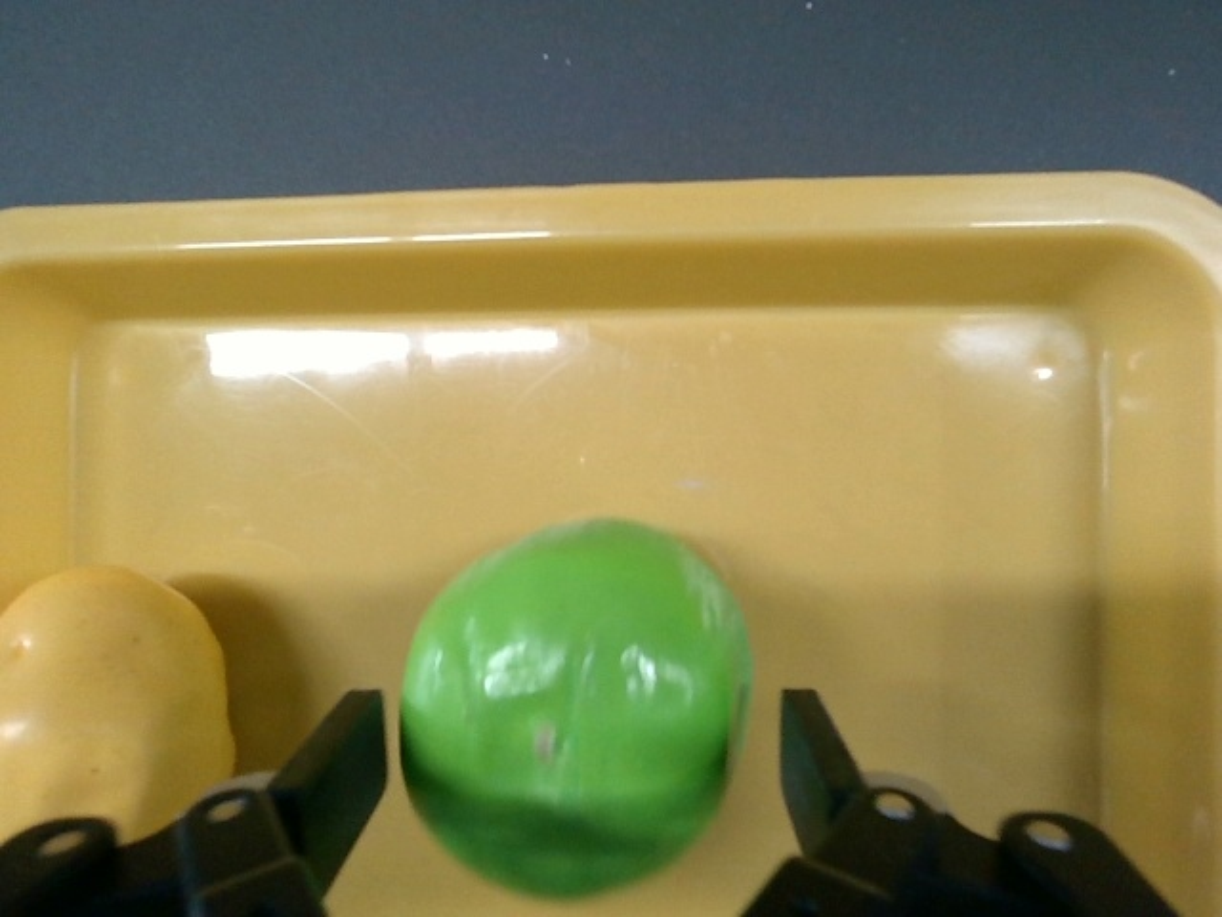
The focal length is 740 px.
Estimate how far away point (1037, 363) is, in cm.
18.8
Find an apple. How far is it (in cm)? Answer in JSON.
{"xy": [575, 690], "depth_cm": 13.0}
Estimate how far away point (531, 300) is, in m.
0.20
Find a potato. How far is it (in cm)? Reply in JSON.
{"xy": [105, 698], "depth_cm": 15.6}
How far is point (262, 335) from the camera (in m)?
0.21
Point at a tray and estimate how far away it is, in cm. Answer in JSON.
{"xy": [575, 423], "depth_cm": 19.9}
